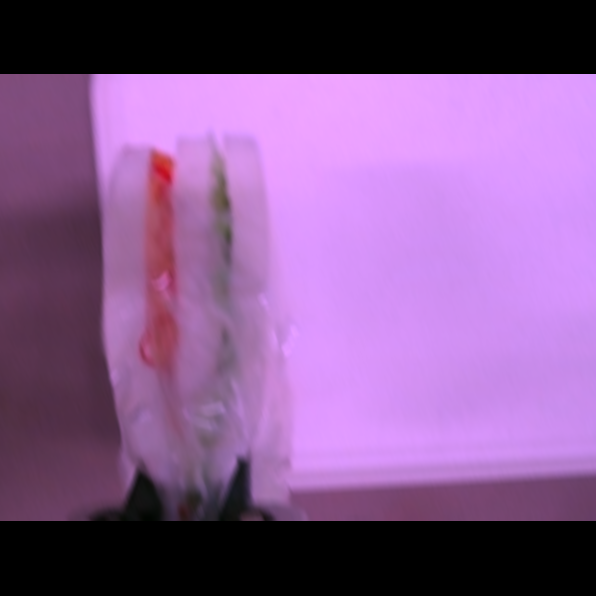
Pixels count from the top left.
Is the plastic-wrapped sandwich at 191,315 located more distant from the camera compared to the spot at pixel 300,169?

no

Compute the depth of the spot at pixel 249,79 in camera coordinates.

0.310 m

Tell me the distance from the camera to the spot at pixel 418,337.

0.367 m

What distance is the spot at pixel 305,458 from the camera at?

0.384 m

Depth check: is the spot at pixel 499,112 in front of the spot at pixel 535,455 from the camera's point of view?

yes

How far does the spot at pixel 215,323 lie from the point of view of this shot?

0.147 m

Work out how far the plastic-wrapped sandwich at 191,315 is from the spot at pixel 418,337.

0.241 m

